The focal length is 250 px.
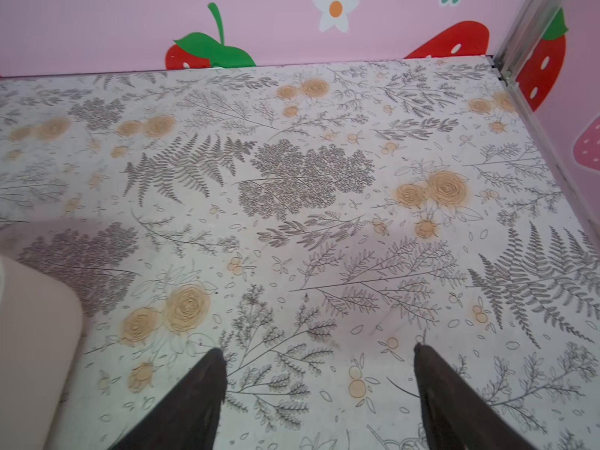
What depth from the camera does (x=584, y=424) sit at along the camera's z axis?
166 millimetres

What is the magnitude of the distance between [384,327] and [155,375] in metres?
0.188

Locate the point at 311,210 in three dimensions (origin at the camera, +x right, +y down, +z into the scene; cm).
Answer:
(1.3, -1.5, 26.7)

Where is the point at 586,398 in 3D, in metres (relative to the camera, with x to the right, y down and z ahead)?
(0.211, 0.119, 0.172)

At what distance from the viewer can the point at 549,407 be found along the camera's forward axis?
0.565 ft

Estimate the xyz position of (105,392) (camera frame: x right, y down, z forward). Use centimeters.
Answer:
(-15.1, 12.1, 21.1)

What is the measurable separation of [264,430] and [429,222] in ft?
0.715

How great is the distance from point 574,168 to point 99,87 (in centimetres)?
66.8

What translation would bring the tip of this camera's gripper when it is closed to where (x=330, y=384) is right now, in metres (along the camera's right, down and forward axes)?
(0.016, 0.065, 0.099)

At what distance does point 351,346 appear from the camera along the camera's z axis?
0.671 ft

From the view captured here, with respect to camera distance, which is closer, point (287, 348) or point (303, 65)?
point (287, 348)

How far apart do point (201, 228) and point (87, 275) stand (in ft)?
0.362

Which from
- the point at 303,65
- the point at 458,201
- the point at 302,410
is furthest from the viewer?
the point at 303,65

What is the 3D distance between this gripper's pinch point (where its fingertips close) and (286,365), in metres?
0.123

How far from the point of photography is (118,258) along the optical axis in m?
0.264

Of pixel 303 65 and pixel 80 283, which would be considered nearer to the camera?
pixel 80 283

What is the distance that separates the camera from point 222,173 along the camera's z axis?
302 millimetres

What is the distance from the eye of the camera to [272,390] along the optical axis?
0.198m

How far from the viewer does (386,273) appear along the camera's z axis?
0.228 meters

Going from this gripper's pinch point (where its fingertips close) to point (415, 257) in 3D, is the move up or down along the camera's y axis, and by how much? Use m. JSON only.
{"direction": "up", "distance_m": 0.021}

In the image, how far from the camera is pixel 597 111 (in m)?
0.269

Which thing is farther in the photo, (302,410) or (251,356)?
(251,356)

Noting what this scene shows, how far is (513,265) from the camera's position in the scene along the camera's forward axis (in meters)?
0.219

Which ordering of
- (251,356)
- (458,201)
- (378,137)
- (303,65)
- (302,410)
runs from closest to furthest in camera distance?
1. (302,410)
2. (251,356)
3. (458,201)
4. (378,137)
5. (303,65)

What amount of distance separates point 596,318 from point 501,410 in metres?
0.115

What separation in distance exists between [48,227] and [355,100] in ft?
1.257

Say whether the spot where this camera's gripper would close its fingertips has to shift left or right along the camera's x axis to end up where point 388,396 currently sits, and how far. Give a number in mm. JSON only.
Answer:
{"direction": "right", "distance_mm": 59}
